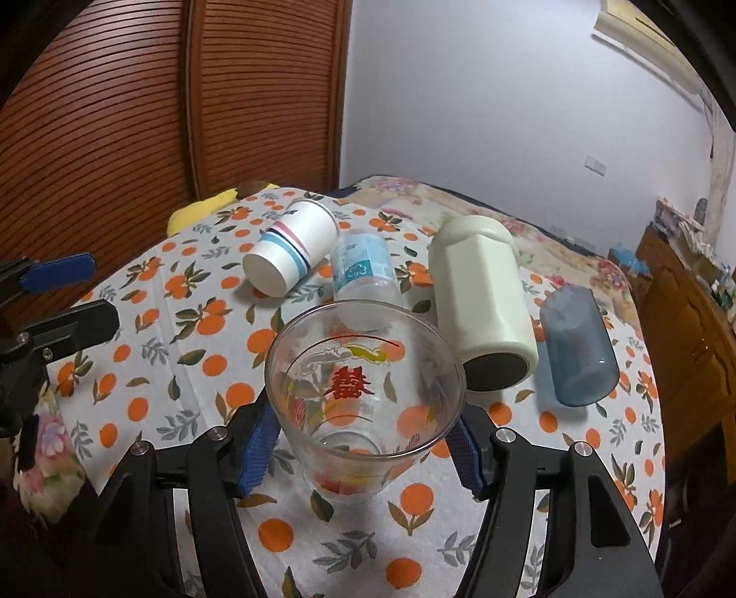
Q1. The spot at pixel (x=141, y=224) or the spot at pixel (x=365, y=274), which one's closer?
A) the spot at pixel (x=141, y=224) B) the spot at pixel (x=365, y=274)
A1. B

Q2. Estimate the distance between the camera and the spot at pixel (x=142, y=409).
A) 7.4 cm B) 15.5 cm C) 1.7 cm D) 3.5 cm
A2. B

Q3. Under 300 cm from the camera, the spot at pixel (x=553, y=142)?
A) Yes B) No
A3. A

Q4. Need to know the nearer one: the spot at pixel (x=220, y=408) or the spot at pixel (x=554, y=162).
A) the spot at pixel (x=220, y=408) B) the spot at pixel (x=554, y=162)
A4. A

